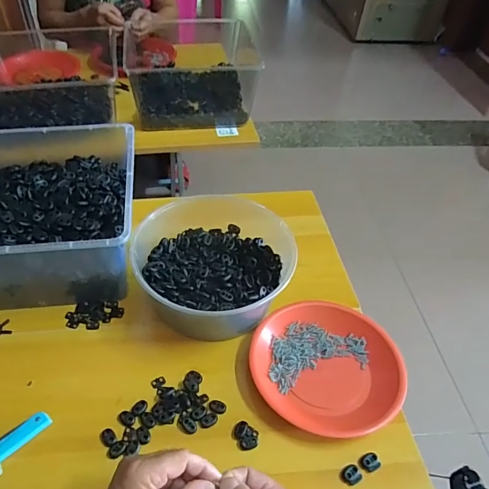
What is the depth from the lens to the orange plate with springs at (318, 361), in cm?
54.1
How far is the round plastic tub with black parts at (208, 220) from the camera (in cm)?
60.8
